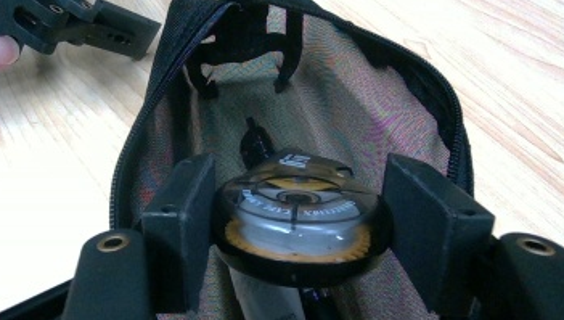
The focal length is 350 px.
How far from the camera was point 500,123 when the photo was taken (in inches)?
7.99

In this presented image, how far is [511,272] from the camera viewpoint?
0.063m

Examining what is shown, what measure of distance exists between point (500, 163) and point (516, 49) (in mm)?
95

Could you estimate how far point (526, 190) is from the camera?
181mm

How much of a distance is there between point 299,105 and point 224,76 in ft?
0.147

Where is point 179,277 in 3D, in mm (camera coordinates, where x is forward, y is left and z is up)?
(70, 21, -24)

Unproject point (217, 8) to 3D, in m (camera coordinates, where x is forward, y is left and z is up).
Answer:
(0.133, 0.025, 0.058)

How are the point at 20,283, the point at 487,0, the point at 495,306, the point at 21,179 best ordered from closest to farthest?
the point at 495,306
the point at 20,283
the point at 21,179
the point at 487,0

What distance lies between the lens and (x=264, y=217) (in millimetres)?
84

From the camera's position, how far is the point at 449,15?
24.8cm

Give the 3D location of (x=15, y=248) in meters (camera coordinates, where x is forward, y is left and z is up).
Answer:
(0.147, 0.119, -0.039)

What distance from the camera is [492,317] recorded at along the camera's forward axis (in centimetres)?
6.8

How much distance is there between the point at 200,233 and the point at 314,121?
124 mm

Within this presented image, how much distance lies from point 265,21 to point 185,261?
5.06 inches

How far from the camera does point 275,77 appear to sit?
198 mm

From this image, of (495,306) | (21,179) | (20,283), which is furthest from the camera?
(21,179)

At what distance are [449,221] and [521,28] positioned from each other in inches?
9.44

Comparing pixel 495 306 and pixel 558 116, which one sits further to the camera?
pixel 558 116

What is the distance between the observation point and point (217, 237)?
0.087 m

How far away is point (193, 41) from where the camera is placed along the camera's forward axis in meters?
0.120

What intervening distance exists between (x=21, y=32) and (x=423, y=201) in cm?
17.2

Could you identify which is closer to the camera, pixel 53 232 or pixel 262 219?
pixel 262 219

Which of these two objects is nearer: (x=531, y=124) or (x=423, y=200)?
(x=423, y=200)
